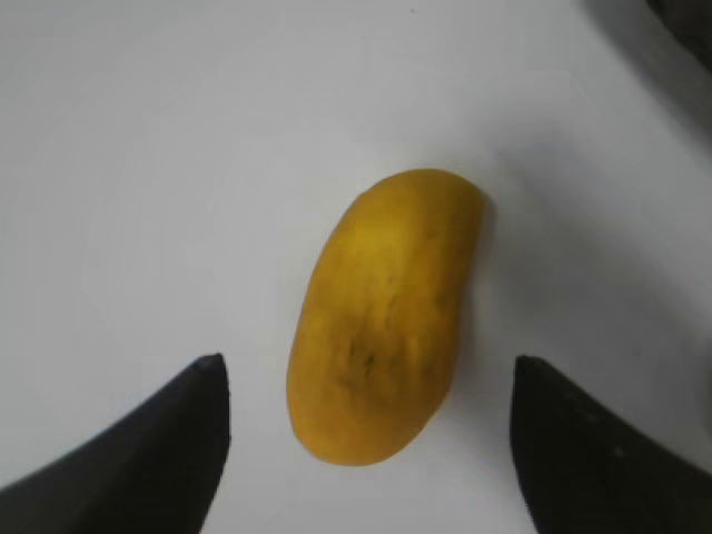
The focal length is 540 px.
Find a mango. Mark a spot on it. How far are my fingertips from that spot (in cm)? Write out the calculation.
Where the fingertips would meet: at (369, 398), depth ≈ 12.0 cm
Mango: at (383, 314), depth ≈ 19.4 cm
Forward = object depth − fingertip depth = 19.4 − 12.0 = 7.4 cm
Right of the fingertips ≈ 0.6 cm
Down from the fingertips ≈ -1.0 cm
Distance = √(forward² + right² + down²) = √(7.4² + 0.6² + (-1.0)²) = 7.5 cm
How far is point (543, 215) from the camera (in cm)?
23.0
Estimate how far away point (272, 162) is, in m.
0.255
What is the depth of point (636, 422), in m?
0.225
